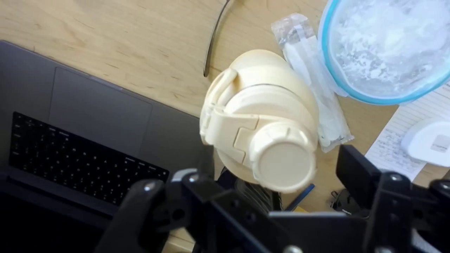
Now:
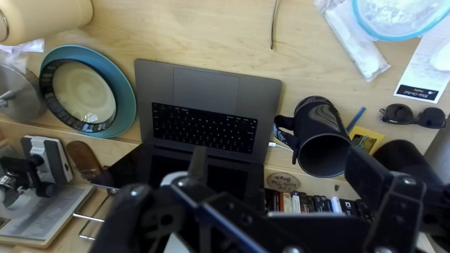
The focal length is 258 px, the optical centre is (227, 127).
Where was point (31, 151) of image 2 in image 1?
out of view
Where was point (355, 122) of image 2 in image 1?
[298, 202]
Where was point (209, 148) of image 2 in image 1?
[92, 199]
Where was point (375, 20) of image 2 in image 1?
[348, 67]
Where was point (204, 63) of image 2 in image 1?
[106, 73]
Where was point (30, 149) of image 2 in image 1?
out of view
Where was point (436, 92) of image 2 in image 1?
hidden
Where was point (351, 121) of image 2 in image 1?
[294, 199]
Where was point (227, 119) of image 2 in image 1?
[125, 162]
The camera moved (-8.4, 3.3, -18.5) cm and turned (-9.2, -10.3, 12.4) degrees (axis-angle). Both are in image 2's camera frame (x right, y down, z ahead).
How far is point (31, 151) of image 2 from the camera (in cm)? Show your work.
Same point in image 1: out of view, so can't triangulate
Estimated depth ≈ 78.9 cm
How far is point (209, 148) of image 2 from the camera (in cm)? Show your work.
Same point in image 1: (92, 199)
Lens distortion: small
Without the rotation = (92, 199) rotated by (9.2, 10.3, -12.4) degrees = (162, 172)
Parallax in x = 162 − 209 = -47 px
Pixels from centre = 162 − 227 = -65 px
Depth = (focal length × move right − pixels from centre × move ahead) ÷ parallax = (258 × (-8.4) − (-65) × (-18.5)) ÷ (-47) = (-2167.2 − 1202.5) ÷ (-47) = -3369.7 ÷ (-47) = 71.7 cm
